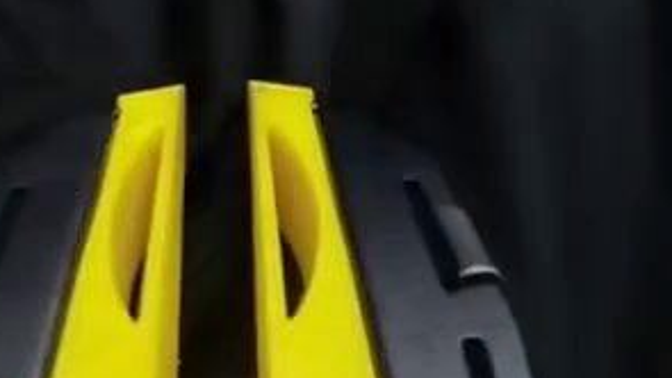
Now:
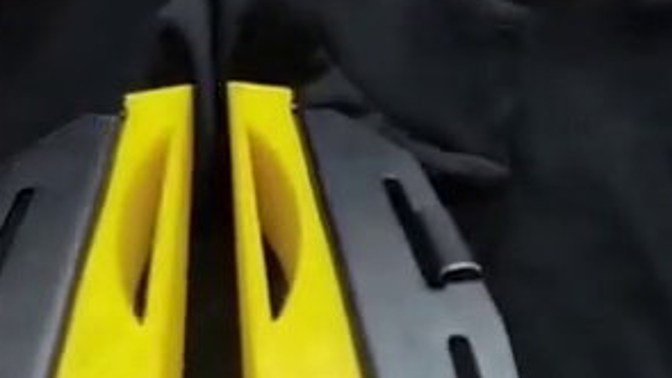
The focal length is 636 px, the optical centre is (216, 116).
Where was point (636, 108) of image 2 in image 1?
out of view
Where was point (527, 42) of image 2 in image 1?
out of view
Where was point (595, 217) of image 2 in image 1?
out of view
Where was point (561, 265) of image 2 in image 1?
out of view
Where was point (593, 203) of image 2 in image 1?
out of view
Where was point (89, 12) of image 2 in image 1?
out of view
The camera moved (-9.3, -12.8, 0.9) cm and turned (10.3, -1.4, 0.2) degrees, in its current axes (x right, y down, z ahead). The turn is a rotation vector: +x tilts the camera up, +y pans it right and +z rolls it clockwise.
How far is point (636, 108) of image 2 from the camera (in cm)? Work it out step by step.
Match in image 1: out of view, so can't triangulate
Depth ≈ 29.1 cm
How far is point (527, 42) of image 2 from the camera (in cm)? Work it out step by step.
Match in image 1: out of view, so can't triangulate
Depth ≈ 31.1 cm
